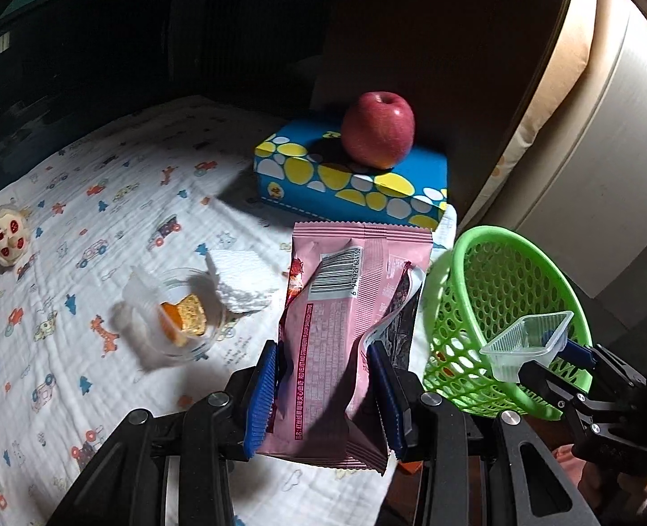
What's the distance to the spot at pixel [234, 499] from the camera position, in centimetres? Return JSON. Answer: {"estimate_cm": 14.4}
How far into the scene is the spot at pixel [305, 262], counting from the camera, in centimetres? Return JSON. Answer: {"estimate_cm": 14.2}
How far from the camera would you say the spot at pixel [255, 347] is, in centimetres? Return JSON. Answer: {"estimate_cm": 23.4}
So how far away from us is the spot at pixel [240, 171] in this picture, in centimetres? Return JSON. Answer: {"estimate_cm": 39.6}
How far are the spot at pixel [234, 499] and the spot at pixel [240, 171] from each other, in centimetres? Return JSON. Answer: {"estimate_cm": 41.3}
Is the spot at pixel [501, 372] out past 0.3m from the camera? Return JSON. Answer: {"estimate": false}
